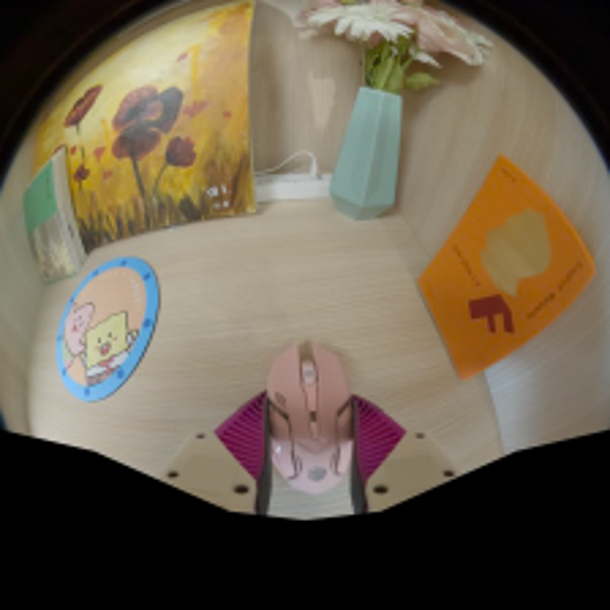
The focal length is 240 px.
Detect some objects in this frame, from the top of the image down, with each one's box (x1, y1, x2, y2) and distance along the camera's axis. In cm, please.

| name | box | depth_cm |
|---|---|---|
| teal vase | [330, 87, 403, 221] | 26.4 |
| white power strip | [253, 174, 332, 202] | 33.3 |

